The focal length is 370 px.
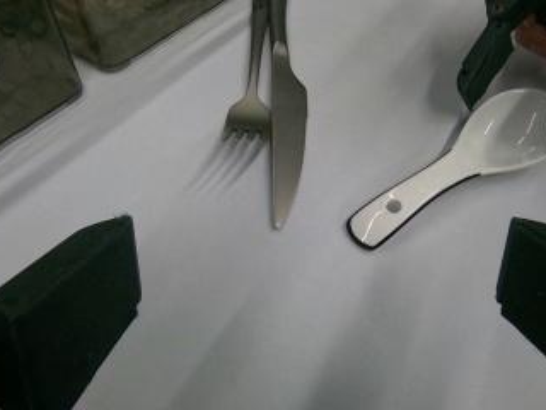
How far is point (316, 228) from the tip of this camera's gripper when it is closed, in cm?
4.6

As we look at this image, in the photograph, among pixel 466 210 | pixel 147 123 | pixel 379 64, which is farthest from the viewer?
pixel 379 64

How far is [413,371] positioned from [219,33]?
0.725 ft

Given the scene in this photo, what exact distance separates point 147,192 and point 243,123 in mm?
59

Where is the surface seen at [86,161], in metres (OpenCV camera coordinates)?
(-0.086, -0.020, 0.172)

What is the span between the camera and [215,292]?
138 millimetres

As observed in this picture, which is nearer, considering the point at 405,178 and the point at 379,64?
the point at 405,178

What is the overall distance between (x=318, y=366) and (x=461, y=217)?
9.5 centimetres

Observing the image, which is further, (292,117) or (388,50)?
(388,50)

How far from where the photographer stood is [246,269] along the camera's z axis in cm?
14.5

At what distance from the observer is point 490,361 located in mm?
129

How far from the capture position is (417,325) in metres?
0.135

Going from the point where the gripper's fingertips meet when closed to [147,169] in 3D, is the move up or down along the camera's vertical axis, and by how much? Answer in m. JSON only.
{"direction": "up", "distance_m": 0.023}

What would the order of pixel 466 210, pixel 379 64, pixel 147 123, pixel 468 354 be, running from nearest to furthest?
1. pixel 468 354
2. pixel 466 210
3. pixel 147 123
4. pixel 379 64

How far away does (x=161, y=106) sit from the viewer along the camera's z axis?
0.197 meters

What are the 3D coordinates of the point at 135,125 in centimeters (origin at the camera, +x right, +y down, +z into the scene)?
(-6.9, -4.0, 18.7)

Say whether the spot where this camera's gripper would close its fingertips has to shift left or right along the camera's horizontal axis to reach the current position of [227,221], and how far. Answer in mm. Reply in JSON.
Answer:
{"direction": "left", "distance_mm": 33}

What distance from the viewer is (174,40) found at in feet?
0.765

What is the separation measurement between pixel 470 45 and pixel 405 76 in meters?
0.070

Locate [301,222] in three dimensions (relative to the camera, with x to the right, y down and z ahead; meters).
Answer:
(0.012, 0.008, 0.158)

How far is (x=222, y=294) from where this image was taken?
0.453 ft

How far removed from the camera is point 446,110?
209 mm

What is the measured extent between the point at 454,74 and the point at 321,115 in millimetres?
101

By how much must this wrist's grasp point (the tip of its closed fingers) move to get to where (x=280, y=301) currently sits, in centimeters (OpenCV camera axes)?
(-1.1, 2.9, 2.6)

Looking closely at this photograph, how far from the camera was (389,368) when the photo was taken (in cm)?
12.6

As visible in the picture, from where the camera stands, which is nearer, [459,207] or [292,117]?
[459,207]

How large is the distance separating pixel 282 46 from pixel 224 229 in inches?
5.25
